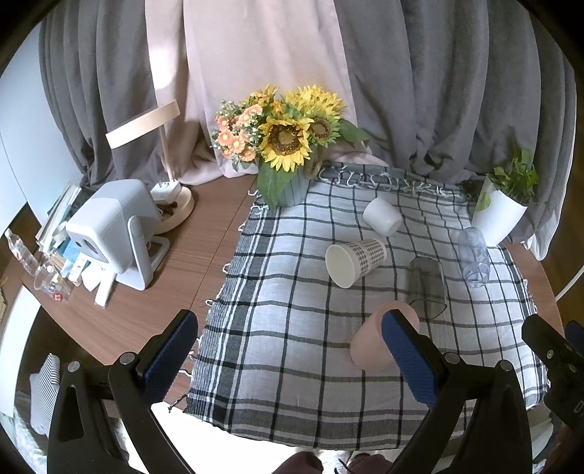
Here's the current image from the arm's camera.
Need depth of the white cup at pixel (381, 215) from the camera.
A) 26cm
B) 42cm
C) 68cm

B

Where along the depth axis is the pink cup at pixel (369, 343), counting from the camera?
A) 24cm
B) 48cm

A

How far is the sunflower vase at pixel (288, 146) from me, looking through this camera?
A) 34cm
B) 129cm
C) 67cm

A

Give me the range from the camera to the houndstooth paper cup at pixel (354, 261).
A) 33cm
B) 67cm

A

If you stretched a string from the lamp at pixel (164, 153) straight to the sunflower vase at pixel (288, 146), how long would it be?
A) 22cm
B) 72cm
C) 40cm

C

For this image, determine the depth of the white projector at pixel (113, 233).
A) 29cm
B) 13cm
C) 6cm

A

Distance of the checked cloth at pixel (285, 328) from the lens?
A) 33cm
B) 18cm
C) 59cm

A

